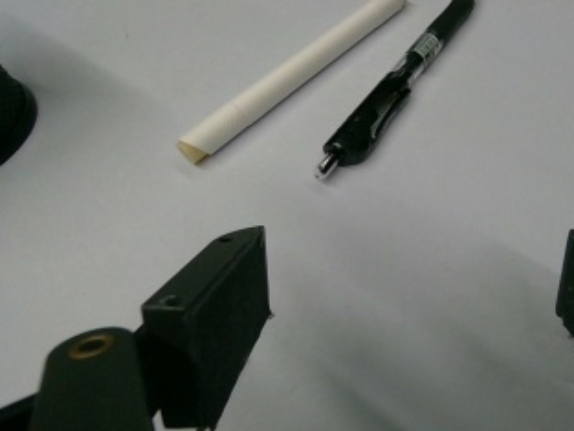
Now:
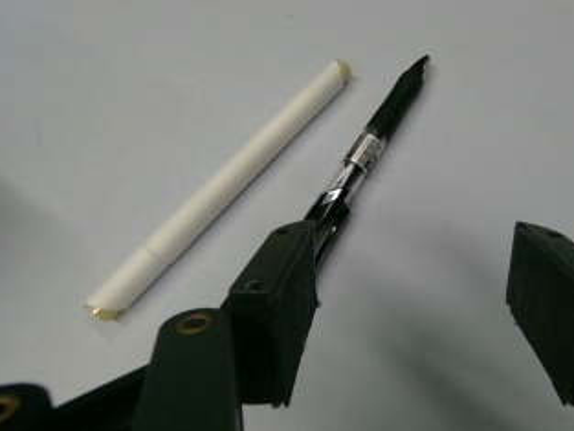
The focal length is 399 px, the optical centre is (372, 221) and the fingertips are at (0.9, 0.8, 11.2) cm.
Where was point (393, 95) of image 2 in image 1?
[450, 8]
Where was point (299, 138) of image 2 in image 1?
[363, 43]
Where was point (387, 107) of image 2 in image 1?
[445, 16]
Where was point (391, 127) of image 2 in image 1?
[447, 34]
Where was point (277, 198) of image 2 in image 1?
[344, 85]
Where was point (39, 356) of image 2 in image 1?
[129, 188]
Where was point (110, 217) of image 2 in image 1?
[193, 93]
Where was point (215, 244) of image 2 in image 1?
[288, 116]
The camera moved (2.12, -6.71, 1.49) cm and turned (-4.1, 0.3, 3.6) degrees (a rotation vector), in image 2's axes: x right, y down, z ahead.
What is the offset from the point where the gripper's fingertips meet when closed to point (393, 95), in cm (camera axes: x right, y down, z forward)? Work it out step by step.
Match in image 1: (450, 8)
Lens distortion: small
With the camera's turn undone = (450, 8) rotated by (4.1, -0.3, -3.6) degrees = (436, -35)
Disparity in y = -35 - 95 = -130 px
Pixels from centre = -35 - 221 = -256 px
Depth = (focal length * move down - pixels from centre * move ahead) / disparity = (399 * (-6.71) - (-256) * 1.49) / (-130) = (-2677.29 - (-381.44)) / (-130) = -2295.85 / (-130) = 17.7 cm
Right of the camera = (x - centre x) * depth / focal length = (393 - 372) * 17.7 / 399 = 0.9 cm
Down from the camera = (y - centre y) * depth / focal length = (95 - 221) * 17.7 / 399 = -5.6 cm
From the fingertips = (right, down, depth) - fingertips = (0.9, -5.6, 17.7) - (0.9, 0.8, 11.2) = (0.0, -6.4, 6.5) cm
Is that point where the fingertips would close? no
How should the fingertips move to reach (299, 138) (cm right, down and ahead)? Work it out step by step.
Match in image 1: (363, 43)
Lens distortion: small
With the camera's turn undone = (363, 43) rotated by (4.1, -0.3, -3.6) degrees = (348, 9)
Disparity in y = 9 - 138 = -129 px
Pixels from centre = 9 - 221 = -212 px
Depth = (focal length * move down - pixels from centre * move ahead) / disparity = (399 * (-6.71) - (-212) * 1.49) / (-129) = (-2677.29 - (-315.88)) / (-129) = -2361.41 / (-129) = 18.3 cm
Right of the camera = (x - centre x) * depth / focal length = (299 - 372) * 18.3 / 399 = -3.3 cm
Down from the camera = (y - centre y) * depth / focal length = (138 - 221) * 18.3 / 399 = -3.8 cm
From the fingertips = (right, down, depth) - fingertips = (-3.3, -3.8, 18.3) - (0.9, 0.8, 11.2) = (-4.2, -4.6, 7.1) cm
Is that point where the fingertips would close? no
